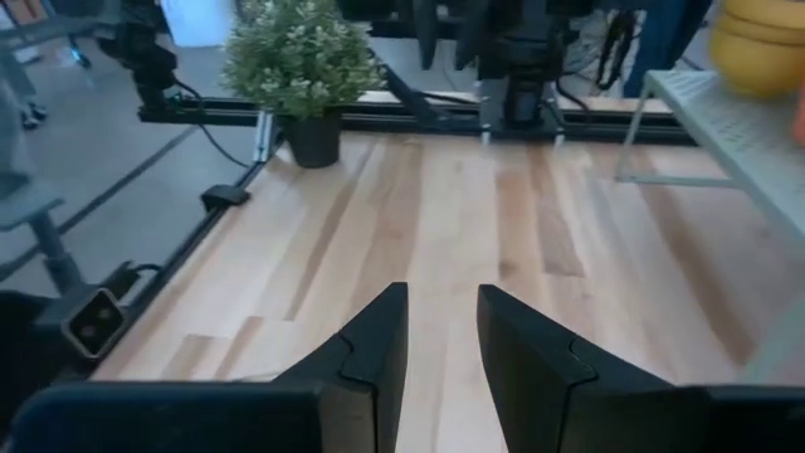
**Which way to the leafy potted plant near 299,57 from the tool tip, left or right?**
left

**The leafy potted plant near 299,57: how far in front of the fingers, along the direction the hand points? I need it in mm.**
379 mm

